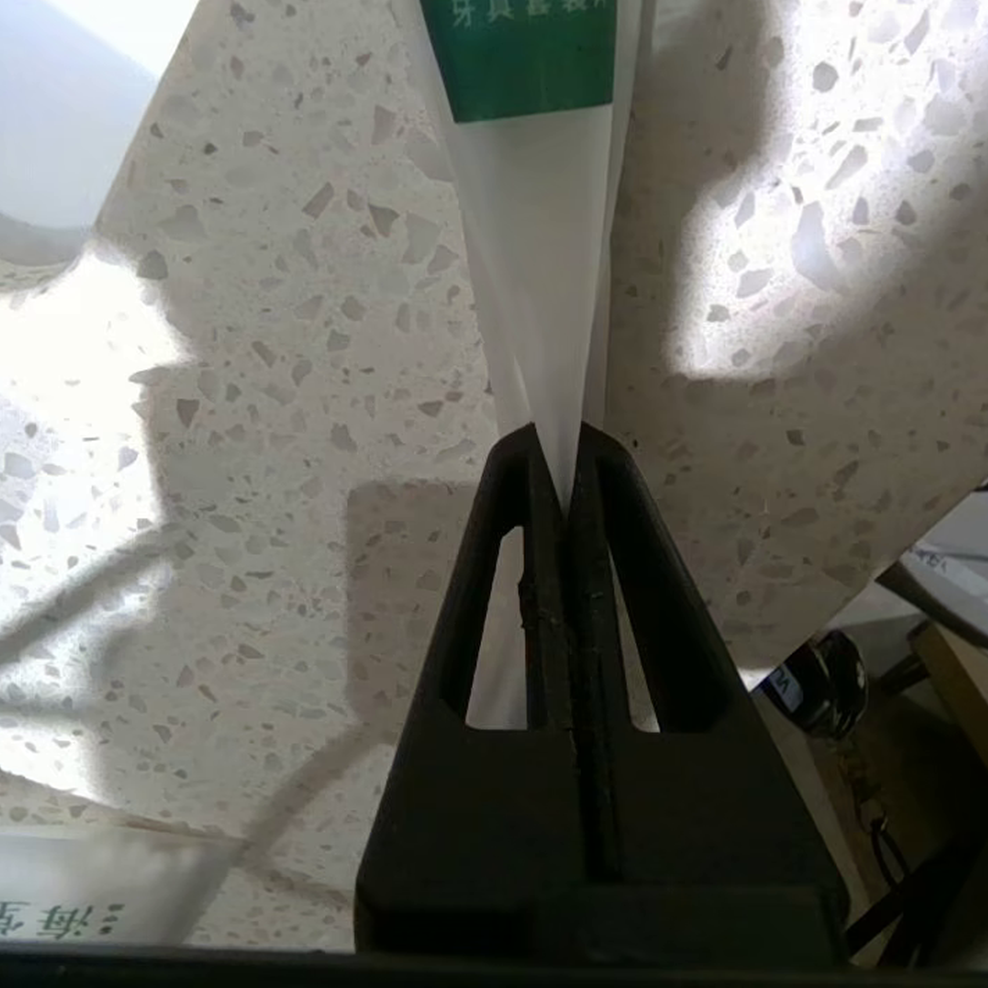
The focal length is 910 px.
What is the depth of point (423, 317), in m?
0.126
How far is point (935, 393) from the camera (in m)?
0.132
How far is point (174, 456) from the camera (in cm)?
13.8
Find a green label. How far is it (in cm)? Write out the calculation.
Pixel: (520, 38)
Endpoints: (435, 54), (613, 54)
Apparent size = 613 − 435 = 178 px
Real size ≈ 2.1 cm
Depth = focal length × real size / apparent size = 910 × 2.1 / 178 = 10.7 cm
